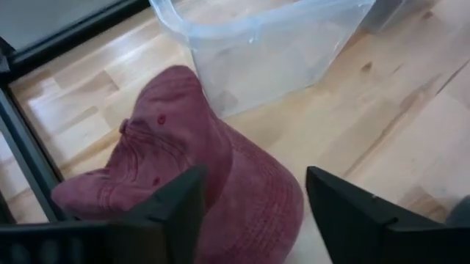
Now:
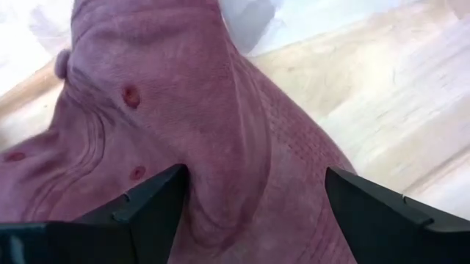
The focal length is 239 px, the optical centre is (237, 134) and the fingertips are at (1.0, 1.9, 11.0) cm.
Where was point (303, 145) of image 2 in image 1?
[253, 155]
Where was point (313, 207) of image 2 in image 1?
[261, 183]
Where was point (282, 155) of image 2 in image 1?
[239, 157]
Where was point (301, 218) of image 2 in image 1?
[254, 188]
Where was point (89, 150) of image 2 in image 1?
[128, 175]
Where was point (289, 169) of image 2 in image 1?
[244, 164]
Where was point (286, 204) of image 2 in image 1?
[244, 181]
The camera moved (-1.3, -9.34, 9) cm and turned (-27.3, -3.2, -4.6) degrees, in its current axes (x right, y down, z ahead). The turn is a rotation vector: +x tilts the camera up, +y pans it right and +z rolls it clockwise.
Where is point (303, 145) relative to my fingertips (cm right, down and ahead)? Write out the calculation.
In image 1: (253, 155)
Lens distortion: small
Without the rotation = (253, 155) rotated by (27.3, 3.2, 4.6) degrees = (271, 38)
Shift in y = 38 - 145 = -107 px
Pixels from centre = 38 - 134 = -96 px
Depth = (focal length * move down - pixels from centre * move ahead) / shift = (239 * (-9.34) - (-96) * 9) / (-107) = (-2232.26 - (-864)) / (-107) = -1368.26 / (-107) = 12.8 cm
Right of the camera = (x - centre x) * depth / focal length = (303 - 237) * 12.8 / 239 = 3.5 cm
Down from the camera = (y - centre y) * depth / focal length = (145 - 134) * 12.8 / 239 = 0.6 cm
From the fingertips = (right, down, depth) - fingertips = (3.5, 0.6, 12.8) - (1.0, 1.9, 11.0) = (2.5, -1.3, 1.8) cm
Is that point where the fingertips would close? no
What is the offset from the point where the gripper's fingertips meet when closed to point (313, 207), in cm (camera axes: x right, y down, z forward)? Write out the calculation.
In image 1: (261, 183)
Lens distortion: small
Without the rotation = (261, 183) rotated by (27.3, 3.2, 4.6) degrees = (276, 69)
Shift in y = 69 - 207 = -138 px
Pixels from centre = 69 - 134 = -65 px
Depth = (focal length * move down - pixels from centre * move ahead) / shift = (239 * (-9.34) - (-65) * 9) / (-138) = (-2232.26 - (-585)) / (-138) = -1647.26 / (-138) = 11.9 cm
Right of the camera = (x - centre x) * depth / focal length = (313 - 237) * 11.9 / 239 = 3.8 cm
Down from the camera = (y - centre y) * depth / focal length = (207 - 134) * 11.9 / 239 = 3.6 cm
From the fingertips = (right, down, depth) - fingertips = (3.8, 3.6, 11.9) - (1.0, 1.9, 11.0) = (2.8, 1.7, 0.9) cm
Is that point where the fingertips would close? no
